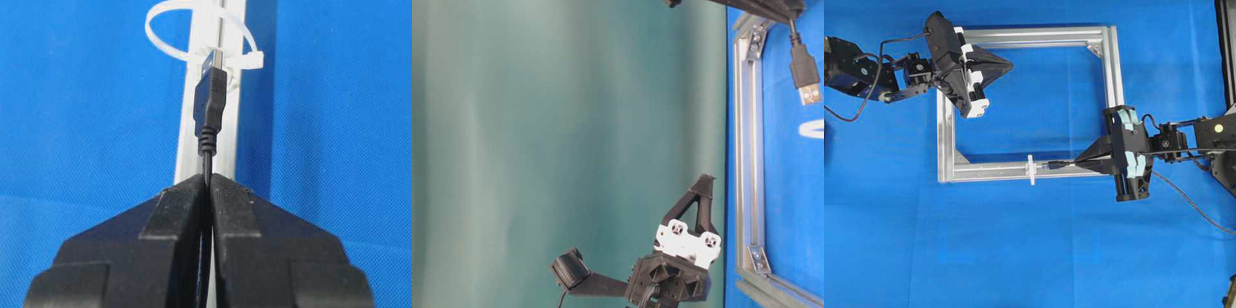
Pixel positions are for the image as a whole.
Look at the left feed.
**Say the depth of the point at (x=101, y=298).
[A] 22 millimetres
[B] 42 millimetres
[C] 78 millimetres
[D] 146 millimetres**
[C]

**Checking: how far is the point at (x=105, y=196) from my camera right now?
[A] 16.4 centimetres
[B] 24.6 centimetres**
[B]

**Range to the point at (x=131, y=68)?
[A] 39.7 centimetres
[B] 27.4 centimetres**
[B]

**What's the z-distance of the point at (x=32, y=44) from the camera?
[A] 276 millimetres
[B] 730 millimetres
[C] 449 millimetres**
[A]

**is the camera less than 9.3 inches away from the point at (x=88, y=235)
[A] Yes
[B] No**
[A]

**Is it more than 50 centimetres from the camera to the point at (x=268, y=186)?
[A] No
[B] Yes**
[A]

